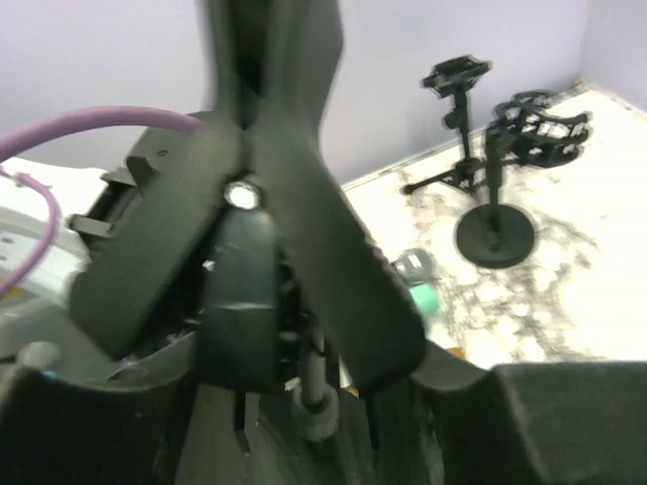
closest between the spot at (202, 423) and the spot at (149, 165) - The spot at (202, 423)
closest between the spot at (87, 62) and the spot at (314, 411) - The spot at (314, 411)
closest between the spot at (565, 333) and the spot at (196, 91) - The spot at (565, 333)
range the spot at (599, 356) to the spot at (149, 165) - 48 cm
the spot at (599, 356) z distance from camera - 43 cm
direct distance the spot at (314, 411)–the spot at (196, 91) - 56 cm
